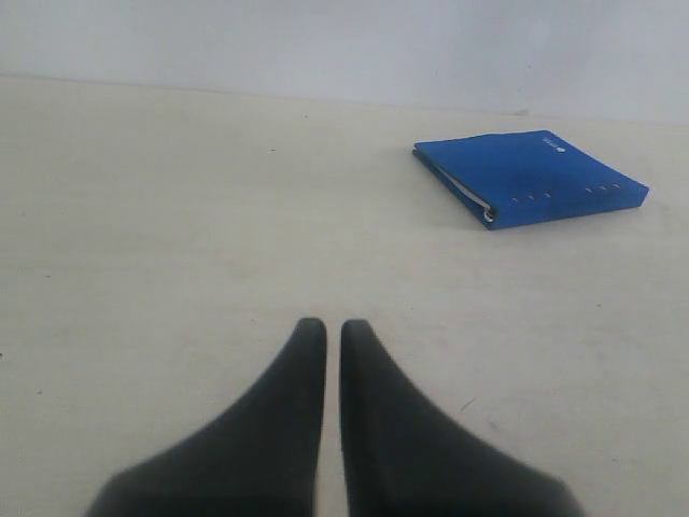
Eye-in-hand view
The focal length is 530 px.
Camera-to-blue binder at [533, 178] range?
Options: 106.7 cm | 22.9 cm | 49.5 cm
49.5 cm
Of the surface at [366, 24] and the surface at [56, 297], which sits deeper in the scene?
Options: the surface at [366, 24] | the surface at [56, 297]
the surface at [366, 24]
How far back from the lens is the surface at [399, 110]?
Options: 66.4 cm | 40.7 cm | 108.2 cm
66.4 cm
